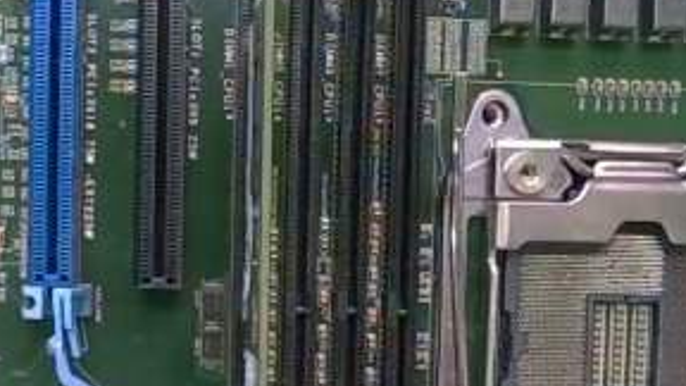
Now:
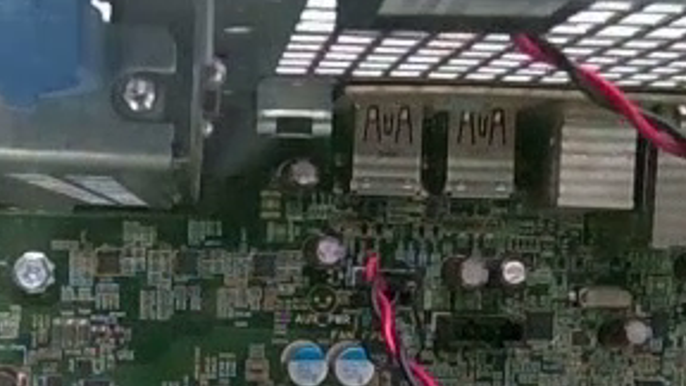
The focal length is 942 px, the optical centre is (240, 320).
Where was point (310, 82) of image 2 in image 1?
out of view
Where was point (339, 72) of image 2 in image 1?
out of view
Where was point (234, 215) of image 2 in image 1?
out of view
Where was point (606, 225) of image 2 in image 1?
out of view
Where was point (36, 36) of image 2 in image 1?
out of view
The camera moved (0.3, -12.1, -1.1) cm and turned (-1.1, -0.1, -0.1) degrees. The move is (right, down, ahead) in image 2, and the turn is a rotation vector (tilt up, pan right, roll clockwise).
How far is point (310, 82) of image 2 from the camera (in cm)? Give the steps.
Same point in image 1: out of view, so can't triangulate
Depth ≈ 15.9 cm
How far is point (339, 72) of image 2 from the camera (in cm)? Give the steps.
Same point in image 1: out of view, so can't triangulate
Depth ≈ 15.4 cm
